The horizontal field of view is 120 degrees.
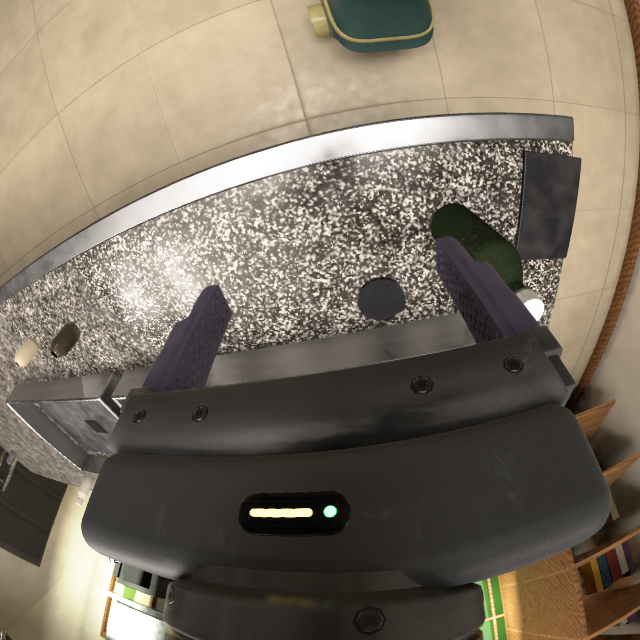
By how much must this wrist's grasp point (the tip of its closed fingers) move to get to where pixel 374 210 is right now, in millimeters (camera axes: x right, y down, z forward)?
(71, -128, 246)

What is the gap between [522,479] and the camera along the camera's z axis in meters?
0.04

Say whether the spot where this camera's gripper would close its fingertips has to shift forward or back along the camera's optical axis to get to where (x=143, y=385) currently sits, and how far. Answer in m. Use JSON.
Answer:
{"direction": "back", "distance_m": 0.051}

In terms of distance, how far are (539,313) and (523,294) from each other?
0.03 meters

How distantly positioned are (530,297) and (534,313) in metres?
0.02

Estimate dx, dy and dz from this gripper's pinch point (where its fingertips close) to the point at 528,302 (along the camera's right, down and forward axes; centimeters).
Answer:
(17.6, 0.7, 7.0)

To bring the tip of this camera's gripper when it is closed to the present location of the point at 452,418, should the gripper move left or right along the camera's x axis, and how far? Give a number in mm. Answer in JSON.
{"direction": "right", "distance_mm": 21}

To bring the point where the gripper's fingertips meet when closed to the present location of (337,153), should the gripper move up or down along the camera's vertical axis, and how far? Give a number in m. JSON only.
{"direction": "up", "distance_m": 0.186}

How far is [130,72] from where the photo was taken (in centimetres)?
86.6

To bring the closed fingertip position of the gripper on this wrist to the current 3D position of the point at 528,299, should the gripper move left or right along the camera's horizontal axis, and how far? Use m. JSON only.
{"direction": "right", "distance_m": 0.176}

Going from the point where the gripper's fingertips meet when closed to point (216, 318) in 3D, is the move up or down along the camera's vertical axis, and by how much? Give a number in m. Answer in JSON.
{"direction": "down", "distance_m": 0.021}

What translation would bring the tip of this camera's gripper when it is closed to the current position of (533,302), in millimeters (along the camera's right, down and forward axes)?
(182, 6, 69)

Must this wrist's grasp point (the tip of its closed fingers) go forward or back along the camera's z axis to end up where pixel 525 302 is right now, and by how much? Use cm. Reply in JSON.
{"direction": "forward", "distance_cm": 7.1}

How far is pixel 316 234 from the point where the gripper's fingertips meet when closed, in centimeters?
28.8

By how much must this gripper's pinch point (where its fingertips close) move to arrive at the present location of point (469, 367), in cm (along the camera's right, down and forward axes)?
(2.8, 3.1, -9.3)

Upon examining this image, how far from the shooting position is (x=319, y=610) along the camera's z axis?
0.03 meters

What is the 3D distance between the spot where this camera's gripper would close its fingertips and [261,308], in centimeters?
36.3

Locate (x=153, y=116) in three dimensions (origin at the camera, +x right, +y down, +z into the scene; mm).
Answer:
(-746, -912, 1017)

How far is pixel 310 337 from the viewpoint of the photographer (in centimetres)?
53.6
